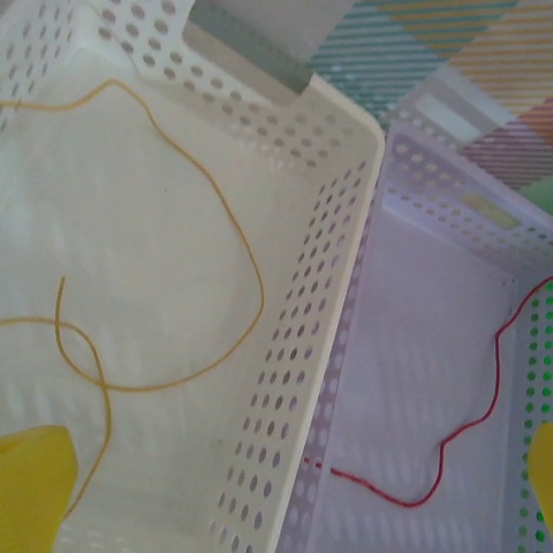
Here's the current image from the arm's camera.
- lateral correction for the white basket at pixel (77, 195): left
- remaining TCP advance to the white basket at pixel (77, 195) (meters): 0.203
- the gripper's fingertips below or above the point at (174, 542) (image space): above
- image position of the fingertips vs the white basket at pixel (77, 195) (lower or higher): lower
